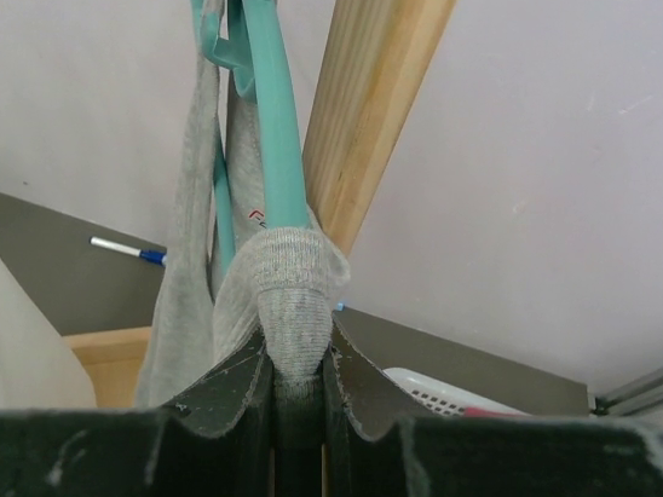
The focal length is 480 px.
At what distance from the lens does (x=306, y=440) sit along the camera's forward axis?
3.84 inches

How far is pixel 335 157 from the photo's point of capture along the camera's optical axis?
0.173 m

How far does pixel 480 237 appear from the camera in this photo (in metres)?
0.495

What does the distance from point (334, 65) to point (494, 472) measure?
0.155 meters

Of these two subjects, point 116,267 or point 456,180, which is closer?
point 456,180

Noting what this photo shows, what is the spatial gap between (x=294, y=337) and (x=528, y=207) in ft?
1.318

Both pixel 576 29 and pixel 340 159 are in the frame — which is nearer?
pixel 340 159

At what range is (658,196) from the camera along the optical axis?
40.8 cm

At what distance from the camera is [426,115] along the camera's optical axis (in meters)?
0.399

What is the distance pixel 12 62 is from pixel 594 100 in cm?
52.4

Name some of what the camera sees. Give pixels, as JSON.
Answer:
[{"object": "hanger", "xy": [277, 144]}]

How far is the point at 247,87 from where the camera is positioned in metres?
0.146

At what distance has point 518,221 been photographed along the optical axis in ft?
1.528

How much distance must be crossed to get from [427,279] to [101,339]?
376mm

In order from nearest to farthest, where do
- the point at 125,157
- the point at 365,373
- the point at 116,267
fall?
1. the point at 365,373
2. the point at 125,157
3. the point at 116,267

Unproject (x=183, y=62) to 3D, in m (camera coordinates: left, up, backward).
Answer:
(0.131, 0.165, -0.415)

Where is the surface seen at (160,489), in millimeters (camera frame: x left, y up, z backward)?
(11, -16, -30)

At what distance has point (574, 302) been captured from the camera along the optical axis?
54.1 cm
